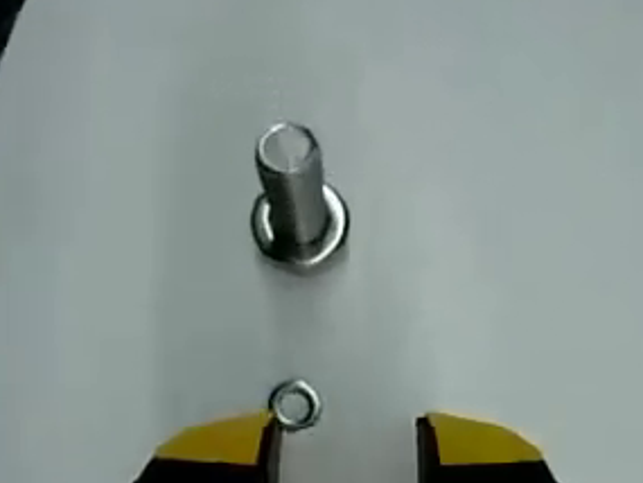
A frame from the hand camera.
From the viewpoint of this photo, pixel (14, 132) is 22.3 centimetres away.
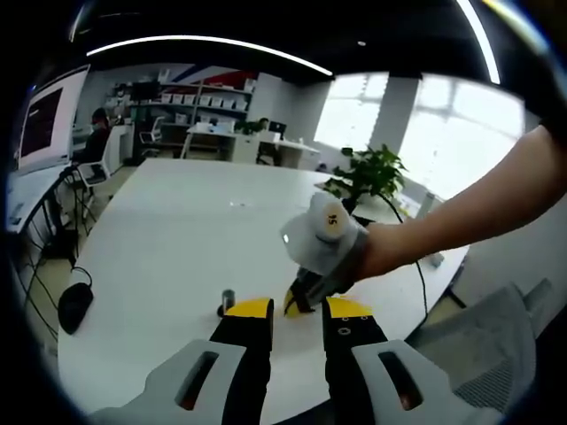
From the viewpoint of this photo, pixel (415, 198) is 217.0 centimetres away.
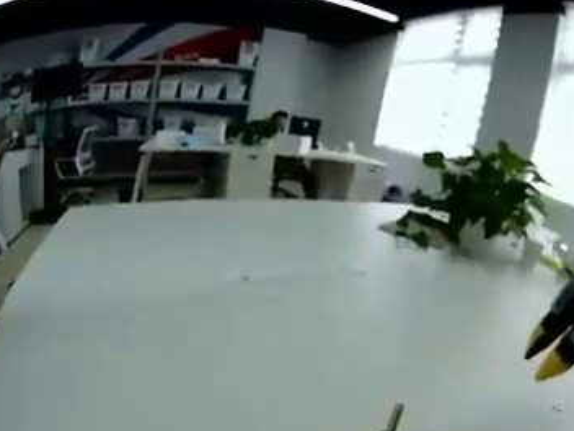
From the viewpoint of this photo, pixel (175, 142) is 297.6 centimetres away.
